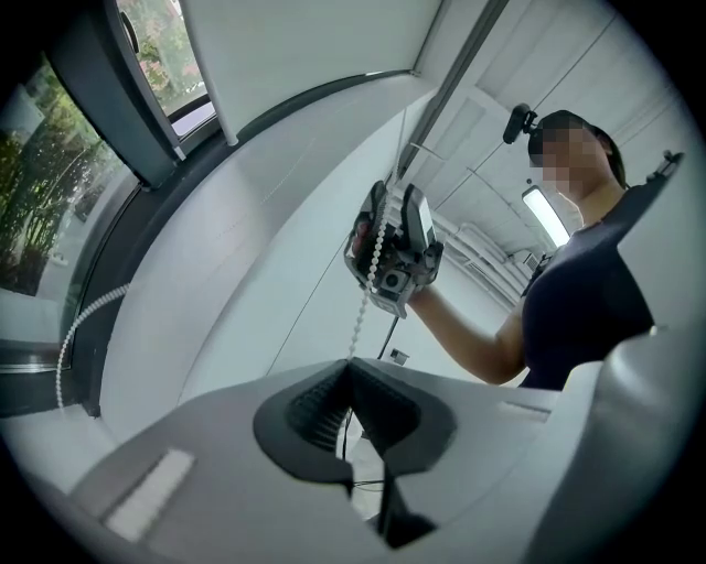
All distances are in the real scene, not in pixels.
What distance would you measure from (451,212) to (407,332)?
1601mm

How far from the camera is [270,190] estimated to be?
26.2 cm

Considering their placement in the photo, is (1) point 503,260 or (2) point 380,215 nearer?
(2) point 380,215

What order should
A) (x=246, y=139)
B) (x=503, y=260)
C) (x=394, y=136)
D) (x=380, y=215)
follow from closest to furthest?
(x=380, y=215) < (x=246, y=139) < (x=394, y=136) < (x=503, y=260)

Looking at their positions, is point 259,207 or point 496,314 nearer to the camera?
point 259,207

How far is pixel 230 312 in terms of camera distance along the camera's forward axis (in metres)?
0.229

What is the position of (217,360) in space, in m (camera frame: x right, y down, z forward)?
(-0.251, 0.159, 0.254)

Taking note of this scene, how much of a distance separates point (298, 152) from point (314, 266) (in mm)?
438

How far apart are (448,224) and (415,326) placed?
4.159ft

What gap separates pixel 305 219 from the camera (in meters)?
0.316

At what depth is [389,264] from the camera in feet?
0.786

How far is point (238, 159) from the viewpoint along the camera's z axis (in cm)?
26.9

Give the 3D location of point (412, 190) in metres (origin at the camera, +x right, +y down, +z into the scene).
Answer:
(0.066, -0.092, 0.154)

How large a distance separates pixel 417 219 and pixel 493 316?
307.1 cm

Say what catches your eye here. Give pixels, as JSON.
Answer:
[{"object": "chain", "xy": [361, 313]}]

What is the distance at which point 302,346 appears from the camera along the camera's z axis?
159.0cm

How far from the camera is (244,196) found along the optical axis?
9.93 inches

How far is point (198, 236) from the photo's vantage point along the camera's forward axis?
0.224 metres
